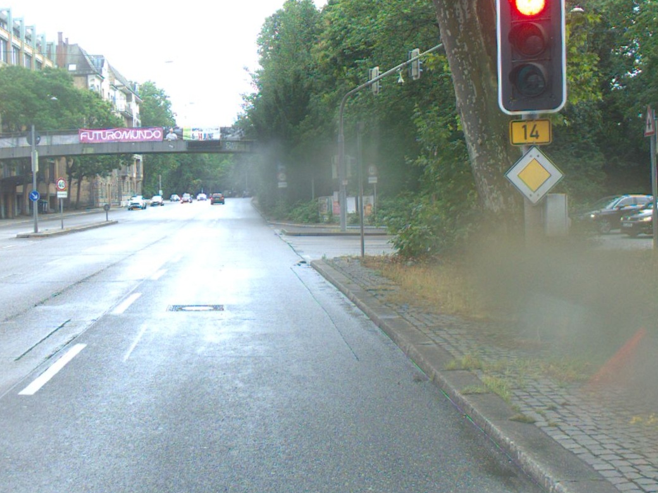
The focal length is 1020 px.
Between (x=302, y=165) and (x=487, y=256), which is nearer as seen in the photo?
(x=487, y=256)

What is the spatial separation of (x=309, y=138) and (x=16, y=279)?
41.5 metres

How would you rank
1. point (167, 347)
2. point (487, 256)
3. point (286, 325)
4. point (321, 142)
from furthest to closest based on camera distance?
point (321, 142)
point (487, 256)
point (286, 325)
point (167, 347)

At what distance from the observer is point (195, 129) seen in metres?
73.8

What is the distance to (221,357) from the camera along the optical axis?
1000 centimetres

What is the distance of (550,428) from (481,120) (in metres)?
16.5

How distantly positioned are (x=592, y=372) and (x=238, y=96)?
66.2 metres

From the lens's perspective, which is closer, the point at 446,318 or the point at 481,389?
the point at 481,389

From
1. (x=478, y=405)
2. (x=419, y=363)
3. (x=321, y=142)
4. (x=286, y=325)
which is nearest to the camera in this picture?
(x=478, y=405)

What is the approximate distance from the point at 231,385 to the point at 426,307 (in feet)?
16.1

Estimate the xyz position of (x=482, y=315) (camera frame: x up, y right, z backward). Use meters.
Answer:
(-0.75, 1.74, -11.95)

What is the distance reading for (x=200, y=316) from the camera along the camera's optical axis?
519 inches

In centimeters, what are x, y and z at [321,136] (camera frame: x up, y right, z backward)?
(631, -47, -6109)

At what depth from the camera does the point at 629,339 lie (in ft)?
34.3

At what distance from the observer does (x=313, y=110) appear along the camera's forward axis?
228 ft

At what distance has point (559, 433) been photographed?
6.54m

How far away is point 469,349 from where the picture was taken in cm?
961

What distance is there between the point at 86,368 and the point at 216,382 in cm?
139

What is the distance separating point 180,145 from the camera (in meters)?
73.8

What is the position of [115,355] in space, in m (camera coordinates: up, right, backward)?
(-1.02, -2.09, -9.94)

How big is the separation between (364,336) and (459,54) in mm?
12541

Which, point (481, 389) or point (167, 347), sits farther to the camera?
point (167, 347)

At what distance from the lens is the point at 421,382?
8615 millimetres
